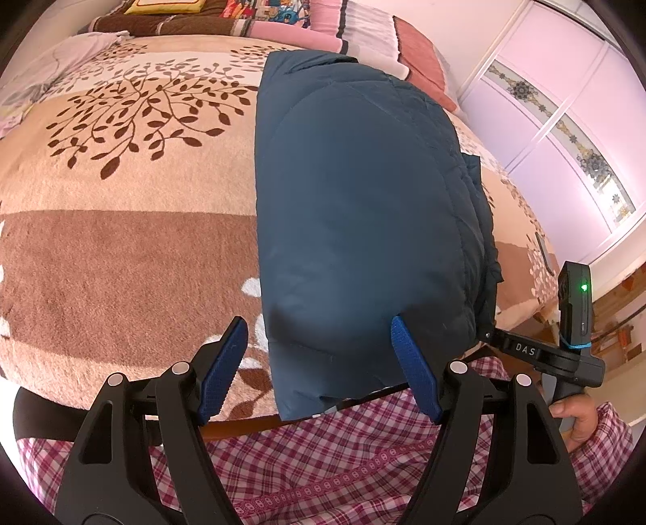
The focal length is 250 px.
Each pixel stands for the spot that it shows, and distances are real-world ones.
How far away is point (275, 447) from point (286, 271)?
197mm

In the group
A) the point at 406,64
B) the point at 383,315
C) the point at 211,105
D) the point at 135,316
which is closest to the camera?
the point at 383,315

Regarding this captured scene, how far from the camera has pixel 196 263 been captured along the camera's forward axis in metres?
0.187

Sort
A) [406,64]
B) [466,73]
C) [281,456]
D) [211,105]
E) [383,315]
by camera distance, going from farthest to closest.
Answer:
[466,73], [406,64], [211,105], [281,456], [383,315]

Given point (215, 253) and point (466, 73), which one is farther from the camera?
point (466, 73)

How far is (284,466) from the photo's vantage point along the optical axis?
184 millimetres

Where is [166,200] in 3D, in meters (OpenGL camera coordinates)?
(-0.144, 0.055, -0.198)

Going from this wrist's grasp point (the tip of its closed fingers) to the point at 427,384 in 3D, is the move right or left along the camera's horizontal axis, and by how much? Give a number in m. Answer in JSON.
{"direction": "right", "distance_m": 0.038}

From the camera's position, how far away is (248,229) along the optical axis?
0.219 meters

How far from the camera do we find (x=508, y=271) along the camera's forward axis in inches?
15.33

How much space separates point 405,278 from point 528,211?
3.381 ft

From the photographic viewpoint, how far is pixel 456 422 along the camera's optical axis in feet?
0.159

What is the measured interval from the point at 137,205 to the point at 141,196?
0.012m

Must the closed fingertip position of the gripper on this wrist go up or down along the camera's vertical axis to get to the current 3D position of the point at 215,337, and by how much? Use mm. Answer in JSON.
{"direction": "down", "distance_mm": 26}

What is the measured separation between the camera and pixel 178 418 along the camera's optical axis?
0.049 metres

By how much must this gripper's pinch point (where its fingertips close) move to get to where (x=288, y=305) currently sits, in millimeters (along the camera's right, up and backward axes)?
(-16, 9, -2)

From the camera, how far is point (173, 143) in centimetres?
23.4

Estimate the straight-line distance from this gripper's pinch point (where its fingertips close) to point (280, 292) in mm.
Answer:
27

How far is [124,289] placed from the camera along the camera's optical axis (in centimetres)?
15.1

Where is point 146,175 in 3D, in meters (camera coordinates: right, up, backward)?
(-0.179, 0.086, -0.199)

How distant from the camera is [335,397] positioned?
12.0 centimetres

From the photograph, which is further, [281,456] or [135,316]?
[281,456]

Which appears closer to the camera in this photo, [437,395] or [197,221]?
[437,395]

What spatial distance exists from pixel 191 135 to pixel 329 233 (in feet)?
0.815

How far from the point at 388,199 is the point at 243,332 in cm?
10.1

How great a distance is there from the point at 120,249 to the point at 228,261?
10.1 cm

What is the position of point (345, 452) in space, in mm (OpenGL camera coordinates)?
(29, -211, -205)
